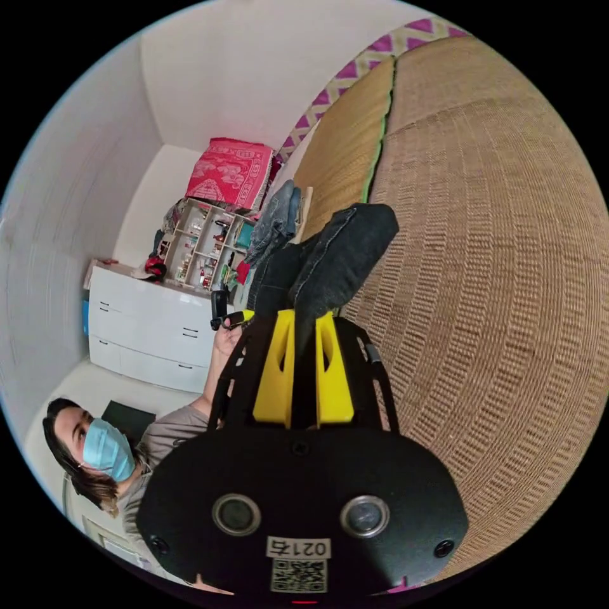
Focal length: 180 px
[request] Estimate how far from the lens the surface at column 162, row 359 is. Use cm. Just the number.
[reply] 224.1
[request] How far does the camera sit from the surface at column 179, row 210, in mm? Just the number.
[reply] 2106
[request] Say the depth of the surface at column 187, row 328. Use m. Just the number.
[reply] 2.314
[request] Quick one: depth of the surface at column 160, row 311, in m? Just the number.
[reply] 2.099
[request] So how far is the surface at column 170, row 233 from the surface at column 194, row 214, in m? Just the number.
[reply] 0.502
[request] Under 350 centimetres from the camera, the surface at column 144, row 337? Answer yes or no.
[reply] yes
